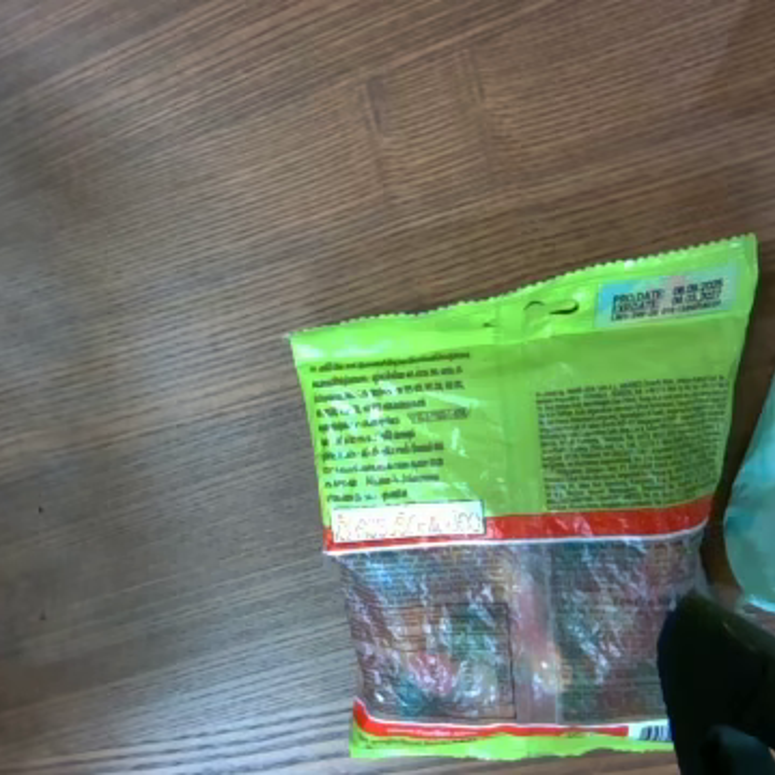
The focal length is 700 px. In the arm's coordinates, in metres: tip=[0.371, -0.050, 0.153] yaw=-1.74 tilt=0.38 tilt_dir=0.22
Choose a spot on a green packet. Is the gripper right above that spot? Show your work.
Green packet: at (517, 410)
Going straight down, the gripper lands at: (376, 452)
Gap right in the image ≈ 0.044 m
Gap up in the image ≈ 0.016 m
Image right, in the arm's axes = (cos(yaw), sin(yaw)) = (cos(-1.74), sin(-1.74)) = (-0.168, -0.986)
Image up, in the arm's axes = (-sin(yaw), cos(yaw)) = (0.986, -0.168)
Move = gap right × image right + gap up × image up = 0.044 × (-0.168, -0.986) + 0.016 × (0.986, -0.168) = (0.008, -0.046) m
Goal = tip + move = (0.371, -0.050) + (0.008, -0.046) = (0.379, -0.096) m
Length of the move = √(0.008² + (-0.046)²) = 0.047 m
Lined up (within 0.02 m)? 0.047 ≥ 0.02, so no
